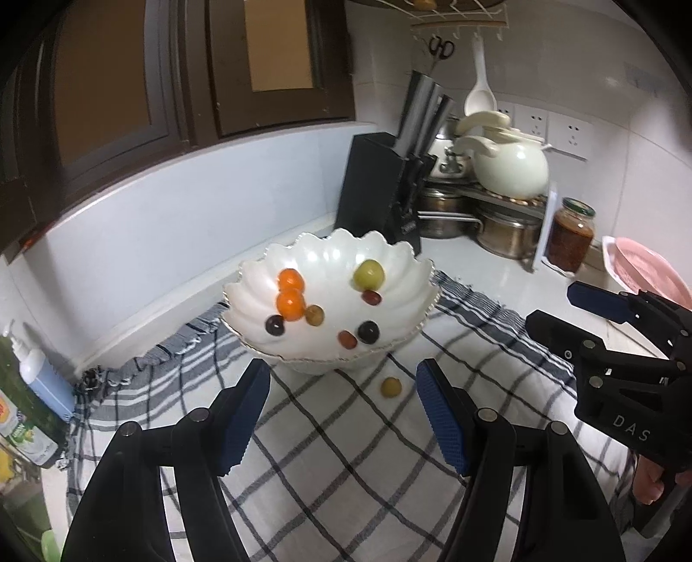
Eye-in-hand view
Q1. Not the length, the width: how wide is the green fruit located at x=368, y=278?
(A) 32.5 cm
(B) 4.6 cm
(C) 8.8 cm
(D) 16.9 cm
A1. (B)

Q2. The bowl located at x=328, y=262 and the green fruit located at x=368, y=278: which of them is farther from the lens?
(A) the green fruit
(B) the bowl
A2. (B)

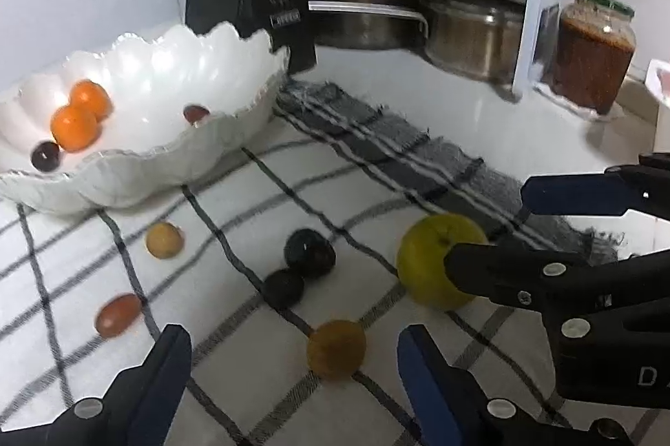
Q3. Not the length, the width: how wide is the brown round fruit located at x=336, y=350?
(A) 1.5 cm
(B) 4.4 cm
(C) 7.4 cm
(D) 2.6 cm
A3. (D)

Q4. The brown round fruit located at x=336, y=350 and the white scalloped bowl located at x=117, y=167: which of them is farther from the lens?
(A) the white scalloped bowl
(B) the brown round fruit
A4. (A)

